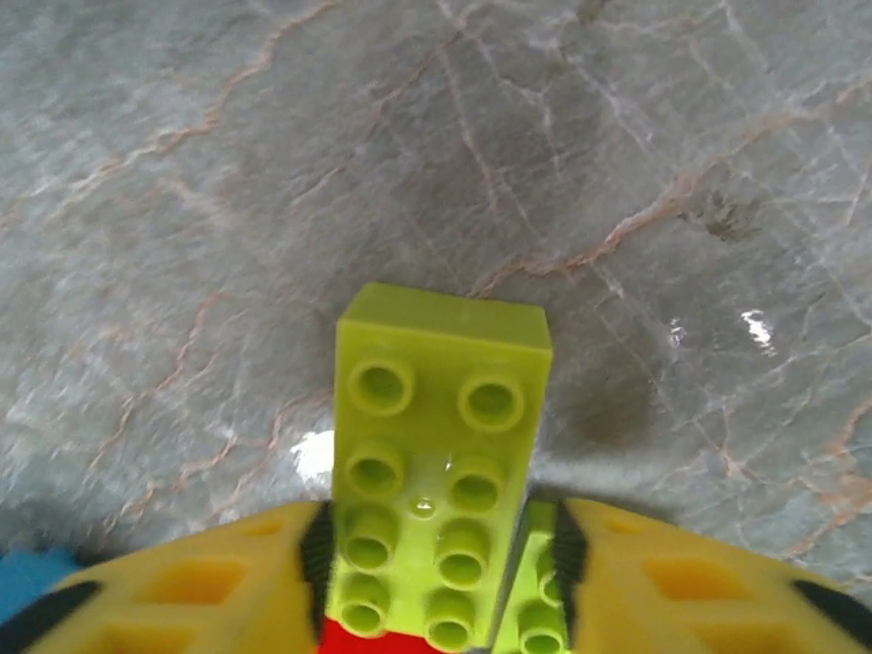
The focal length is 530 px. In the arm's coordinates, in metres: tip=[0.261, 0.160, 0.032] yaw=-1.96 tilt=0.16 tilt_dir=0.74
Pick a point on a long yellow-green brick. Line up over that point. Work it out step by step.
Long yellow-green brick: pixel (439, 409)
Going straight down, the gripper lands at: (443, 522)
Gap right in the picture ≈ 0.000 m
Gap up in the picture ≈ 0.025 m
Picture right, in the arm's axes = (cos(yaw), sin(yaw)) = (cos(-1.96), sin(-1.96)) = (-0.379, -0.925)
Picture up, in the arm's axes = (-sin(yaw), cos(yaw)) = (0.925, -0.379)
Move = gap right × picture right + gap up × picture up = 0.000 × (-0.379, -0.925) + 0.025 × (0.925, -0.379) = (0.023, -0.009) m
Goal = tip + move = (0.261, 0.160) + (0.023, -0.009) = (0.284, 0.151) m
Distance to move = √(0.023² + (-0.009)²) = 0.025 m
Lined up before moving (within 0.02 m)? 0.025 ≥ 0.02, so no
